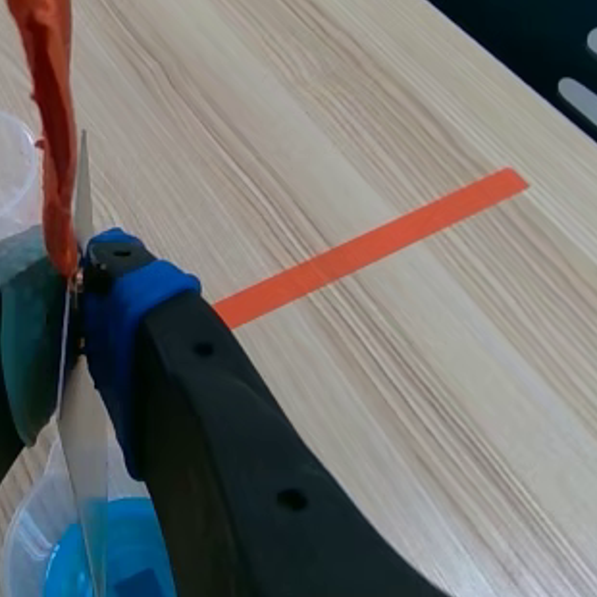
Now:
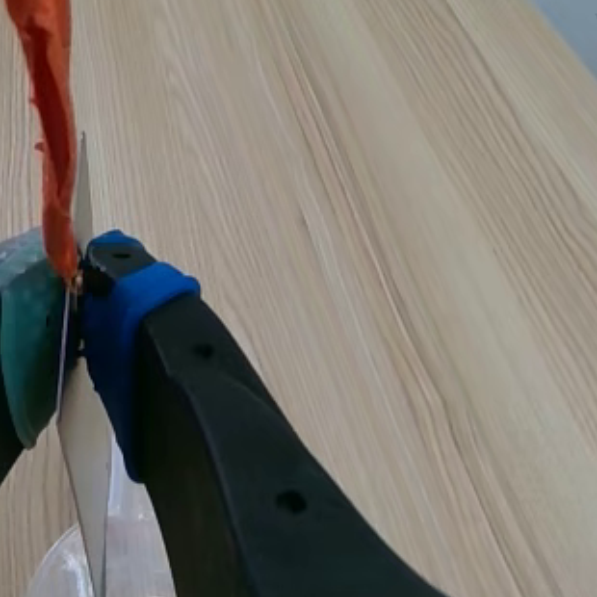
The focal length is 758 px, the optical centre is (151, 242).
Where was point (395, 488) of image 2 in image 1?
[138, 123]
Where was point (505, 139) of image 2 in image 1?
out of view
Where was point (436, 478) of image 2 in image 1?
[165, 110]
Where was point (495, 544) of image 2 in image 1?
[210, 134]
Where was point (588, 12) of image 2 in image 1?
out of view
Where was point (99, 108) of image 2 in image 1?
out of view
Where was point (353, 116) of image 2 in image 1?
out of view
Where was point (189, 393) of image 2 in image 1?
on the gripper
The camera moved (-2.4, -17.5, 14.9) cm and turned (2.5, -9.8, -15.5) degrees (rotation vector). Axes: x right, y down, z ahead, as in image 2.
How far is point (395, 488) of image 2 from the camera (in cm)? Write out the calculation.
In image 1: (138, 123)
Lens distortion: small
With the camera's turn undone = (138, 123) rotated by (-2.5, 9.8, 15.5) degrees = (295, 173)
Disparity in y = 173 - 488 = -315 px
Pixels from centre = 173 - 242 = -69 px
Depth = (focal length * move down - pixels from centre * move ahead) / disparity = (758 * (-17.5) - (-69) * 14.9) / (-315) = (-13265 - (-1028.1)) / (-315) = -12236.9 / (-315) = 38.8 cm
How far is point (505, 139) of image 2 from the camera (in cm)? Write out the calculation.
In image 1: out of view, so can't triangulate
Depth by eye ~ 54.0 cm
